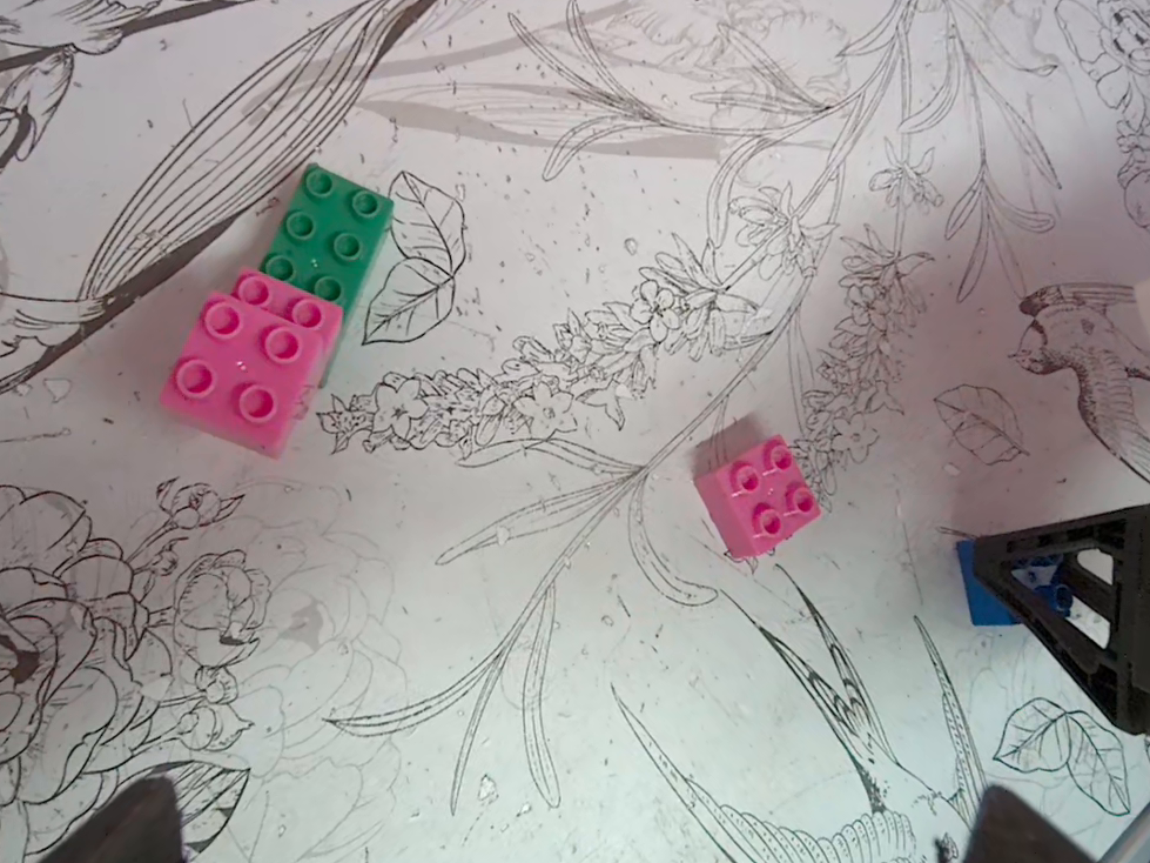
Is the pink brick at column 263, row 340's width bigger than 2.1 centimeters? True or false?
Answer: true
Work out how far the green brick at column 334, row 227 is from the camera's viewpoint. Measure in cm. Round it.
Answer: Approximately 26 centimeters.
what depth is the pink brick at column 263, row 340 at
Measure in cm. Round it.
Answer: Close to 21 centimeters.
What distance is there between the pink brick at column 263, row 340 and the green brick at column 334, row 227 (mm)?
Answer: It comes to 65 millimeters.
